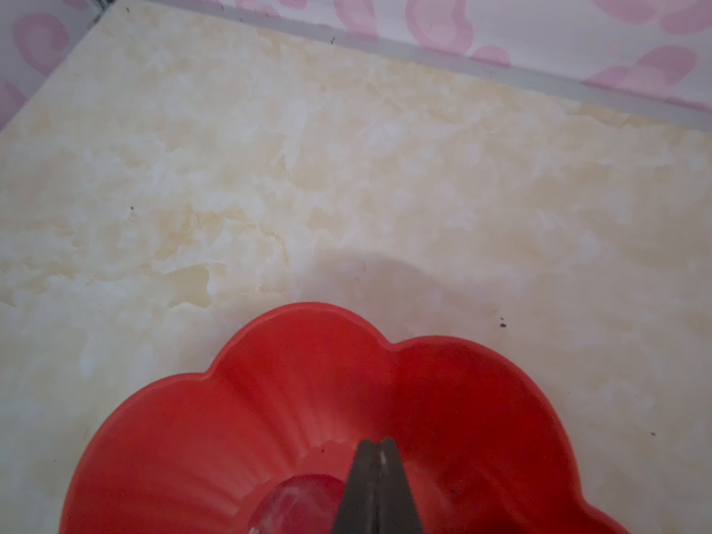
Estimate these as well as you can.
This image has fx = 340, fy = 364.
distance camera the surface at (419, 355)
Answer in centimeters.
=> 14.9
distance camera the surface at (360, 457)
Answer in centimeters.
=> 8.4
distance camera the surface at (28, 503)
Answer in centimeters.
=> 21.0
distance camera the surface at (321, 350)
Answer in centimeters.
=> 16.4
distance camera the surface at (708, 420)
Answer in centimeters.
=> 15.9
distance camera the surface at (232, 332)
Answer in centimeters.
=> 22.2
